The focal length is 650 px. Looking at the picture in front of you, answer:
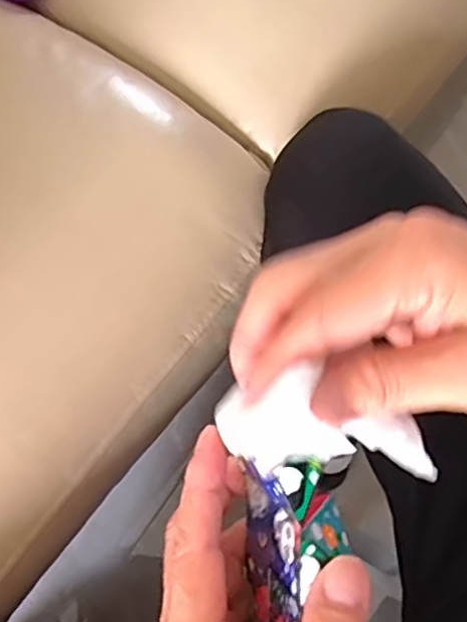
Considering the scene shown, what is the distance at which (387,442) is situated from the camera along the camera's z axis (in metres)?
0.24

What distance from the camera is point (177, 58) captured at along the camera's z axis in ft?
1.68

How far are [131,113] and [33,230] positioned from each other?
0.382 feet

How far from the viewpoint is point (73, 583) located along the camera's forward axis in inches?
32.73

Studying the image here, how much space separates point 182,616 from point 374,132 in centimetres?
32.7

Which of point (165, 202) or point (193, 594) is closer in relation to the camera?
point (193, 594)

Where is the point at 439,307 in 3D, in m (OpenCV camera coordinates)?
(0.071, -0.001, 0.227)

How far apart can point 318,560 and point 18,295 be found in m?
0.30

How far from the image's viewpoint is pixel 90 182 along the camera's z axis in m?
0.47

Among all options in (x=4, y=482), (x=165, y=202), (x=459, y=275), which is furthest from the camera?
(x=165, y=202)

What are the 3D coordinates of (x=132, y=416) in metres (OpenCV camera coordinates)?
(-0.070, 0.072, 0.442)

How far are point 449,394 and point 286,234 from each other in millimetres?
262

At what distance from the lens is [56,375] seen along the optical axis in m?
0.43

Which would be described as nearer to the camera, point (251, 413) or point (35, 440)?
point (251, 413)

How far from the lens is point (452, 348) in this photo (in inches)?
8.83

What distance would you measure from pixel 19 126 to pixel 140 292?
0.525 ft

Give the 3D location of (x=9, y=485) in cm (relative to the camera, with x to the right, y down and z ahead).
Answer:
(-14.5, 11.3, 41.1)

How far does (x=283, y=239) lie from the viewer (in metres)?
0.47

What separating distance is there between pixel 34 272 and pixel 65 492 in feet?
0.51

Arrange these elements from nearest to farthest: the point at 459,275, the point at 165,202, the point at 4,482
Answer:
the point at 459,275, the point at 4,482, the point at 165,202

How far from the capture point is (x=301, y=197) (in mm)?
463

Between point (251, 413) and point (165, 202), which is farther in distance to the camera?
point (165, 202)

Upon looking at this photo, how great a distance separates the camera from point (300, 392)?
0.731 ft
